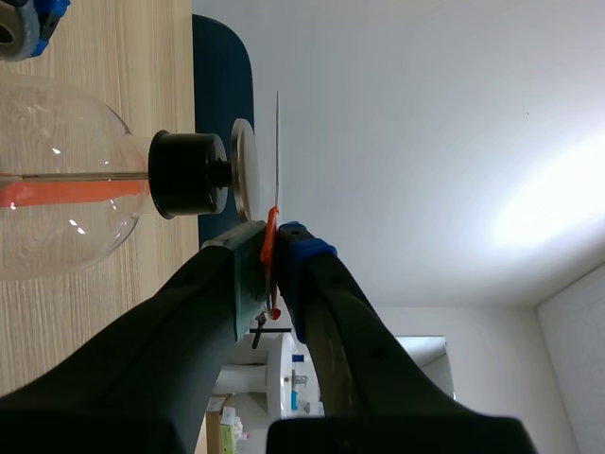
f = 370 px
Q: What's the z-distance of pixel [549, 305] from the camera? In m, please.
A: 2.432 meters.
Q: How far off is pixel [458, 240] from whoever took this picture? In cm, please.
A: 184.8 centimeters.
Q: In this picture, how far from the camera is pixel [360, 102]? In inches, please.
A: 46.2 inches.
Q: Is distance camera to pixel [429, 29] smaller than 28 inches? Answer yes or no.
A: No.
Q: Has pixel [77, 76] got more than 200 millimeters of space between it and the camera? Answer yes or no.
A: Yes.
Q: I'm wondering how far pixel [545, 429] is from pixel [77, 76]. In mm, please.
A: 2896 millimeters.
